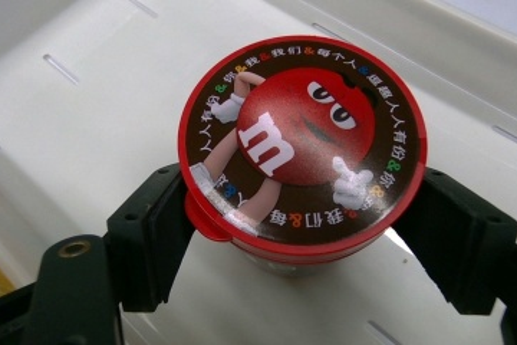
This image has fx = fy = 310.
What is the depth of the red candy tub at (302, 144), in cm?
7.5
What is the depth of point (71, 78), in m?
0.18
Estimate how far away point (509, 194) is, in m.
0.15
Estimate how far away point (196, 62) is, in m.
0.18
